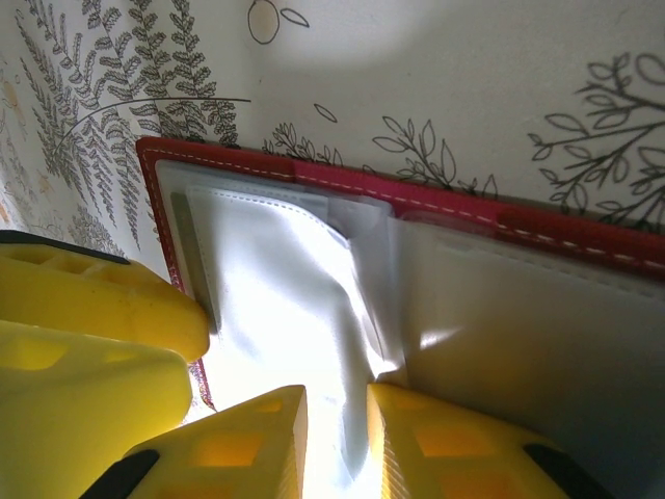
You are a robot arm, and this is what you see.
Query: How far into the scene is the point at (516,152), counting from the camera? Roughly is fine.
Result: 0.06 m.
Query: what depth is the point at (543,326) at
Roughly is fine.
Result: 0.06 m.
Query: Does the point at (418,357) lie beyond 0.04 m of the camera? Return a boolean.
Result: True
